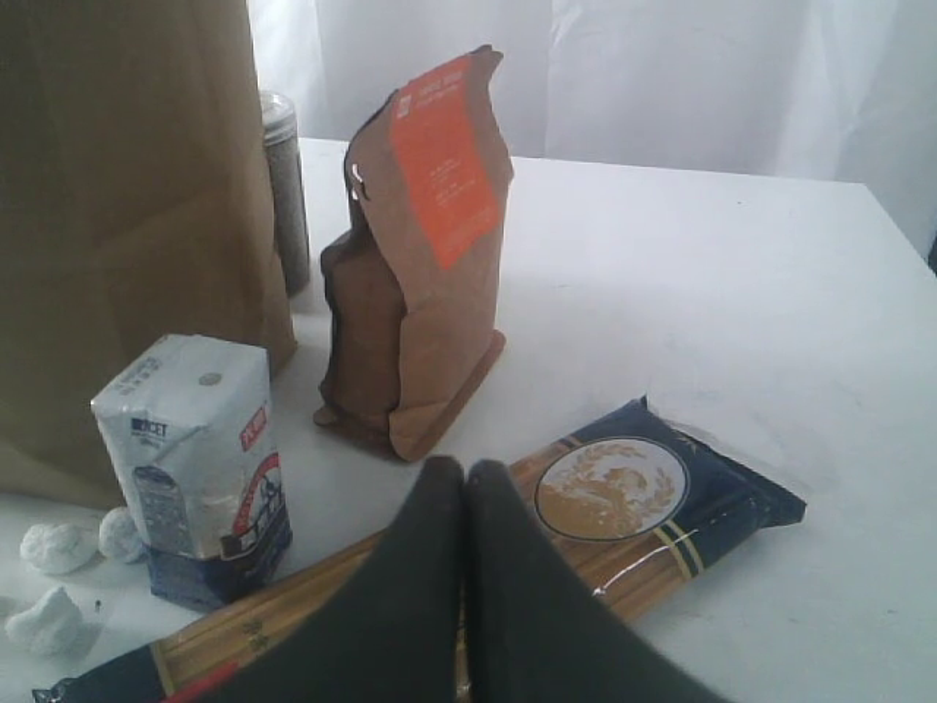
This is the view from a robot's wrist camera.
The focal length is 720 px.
> Suppose the silver can seen at x=286, y=191 is moved to where the long spaghetti packet seen at x=644, y=504 now sits. Which way does it go in the image, left or right? Format: JSON
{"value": "right"}
> In a horizontally flipped copy of this image, which side of the brown-orange pouch seen at x=417, y=249 would the long spaghetti packet seen at x=644, y=504 be on, right or left? Format: JSON
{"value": "left"}
> If a grasp were aimed at the exact centre of this view, on which side of the silver can seen at x=286, y=191 would the gripper close, right or left? Format: JSON
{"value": "right"}
